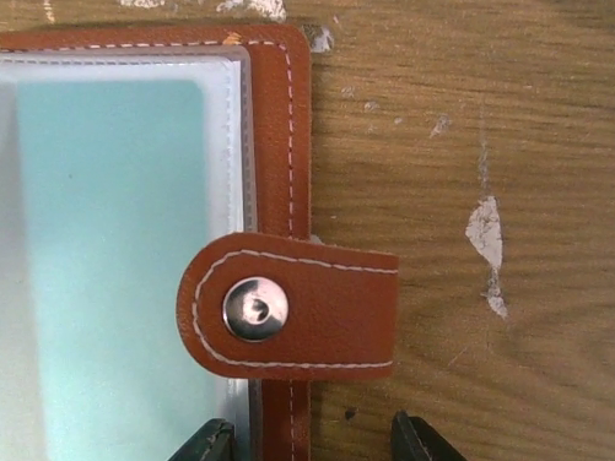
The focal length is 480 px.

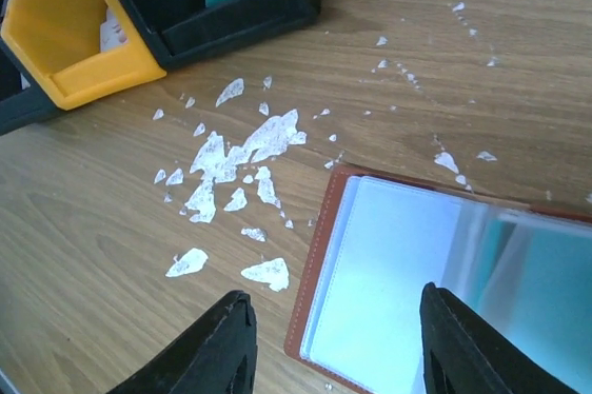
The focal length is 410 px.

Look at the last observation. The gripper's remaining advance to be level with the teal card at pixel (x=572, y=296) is 0.047 m.
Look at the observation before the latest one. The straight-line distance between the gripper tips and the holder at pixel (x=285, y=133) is 0.061 m.
